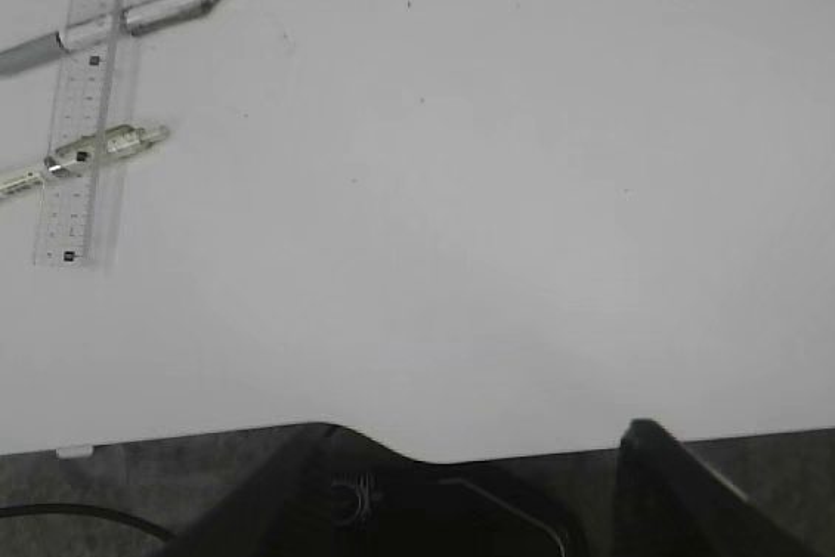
Query: Does the grey pen at (188, 2) appear on the left or right relative to the tool tip?
Result: left
Query: How big is the sideways gap from the hand to the ruler, and which way, in millimeters?
Result: left 186
Query: What is the remaining forward travel for the fingers to reach the grey pen at (188, 2), in millimeters?
Result: 300
Query: Would moving the gripper 460 mm in its pointing direction leave it still before the ruler? True or false?
Result: False.
